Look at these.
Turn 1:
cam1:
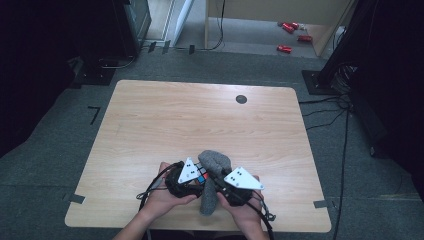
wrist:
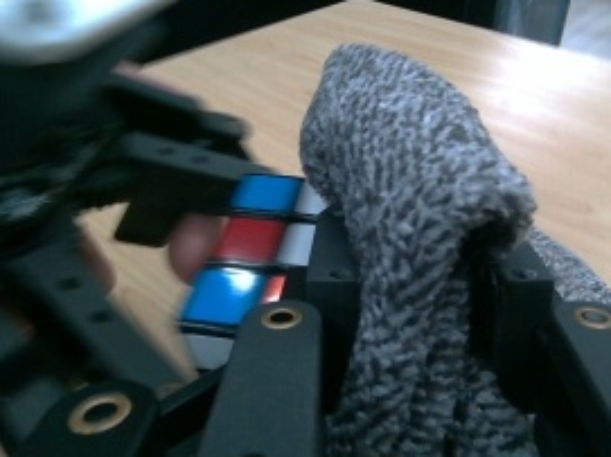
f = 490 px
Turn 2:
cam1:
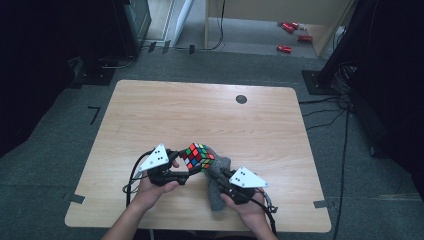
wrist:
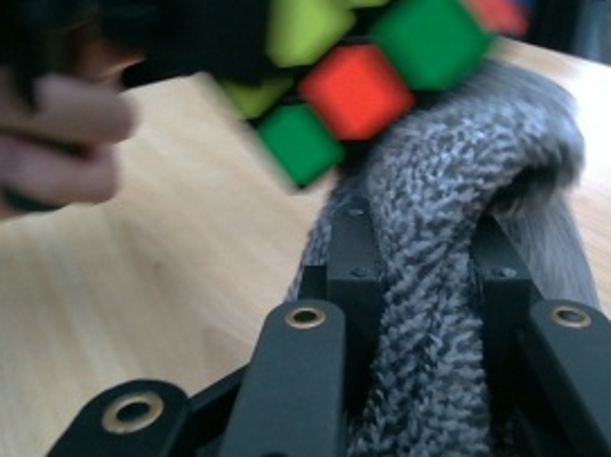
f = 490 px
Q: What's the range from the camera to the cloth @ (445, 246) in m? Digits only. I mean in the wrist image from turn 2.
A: 0.077
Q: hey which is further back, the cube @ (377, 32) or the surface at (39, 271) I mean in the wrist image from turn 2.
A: surface at (39, 271)
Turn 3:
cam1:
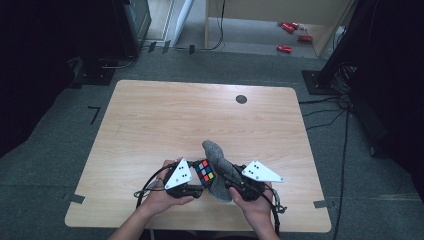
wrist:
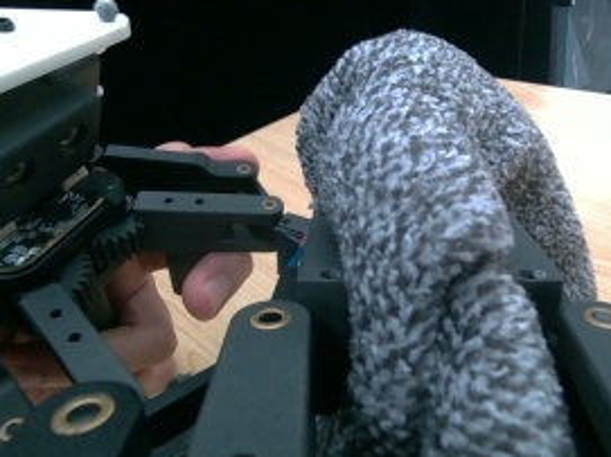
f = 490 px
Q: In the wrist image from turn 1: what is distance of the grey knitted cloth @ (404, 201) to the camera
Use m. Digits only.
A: 0.070
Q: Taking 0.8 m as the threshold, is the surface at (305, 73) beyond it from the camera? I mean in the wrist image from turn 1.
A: no
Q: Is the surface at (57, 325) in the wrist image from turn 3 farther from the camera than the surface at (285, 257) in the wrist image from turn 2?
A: no
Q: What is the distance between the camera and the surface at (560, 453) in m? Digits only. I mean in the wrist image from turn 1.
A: 0.064
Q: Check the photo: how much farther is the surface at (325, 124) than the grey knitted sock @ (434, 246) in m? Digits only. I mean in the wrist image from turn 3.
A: 0.033
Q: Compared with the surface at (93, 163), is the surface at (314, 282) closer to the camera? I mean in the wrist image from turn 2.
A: yes
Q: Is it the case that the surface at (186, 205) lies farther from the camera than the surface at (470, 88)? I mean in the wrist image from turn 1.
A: no
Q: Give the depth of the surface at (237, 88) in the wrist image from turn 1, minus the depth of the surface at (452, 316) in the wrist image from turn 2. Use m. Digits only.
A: 0.371
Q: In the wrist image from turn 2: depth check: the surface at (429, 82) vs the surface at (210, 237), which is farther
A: surface at (210, 237)
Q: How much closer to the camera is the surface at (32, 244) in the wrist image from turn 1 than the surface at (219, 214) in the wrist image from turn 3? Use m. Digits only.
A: 0.051
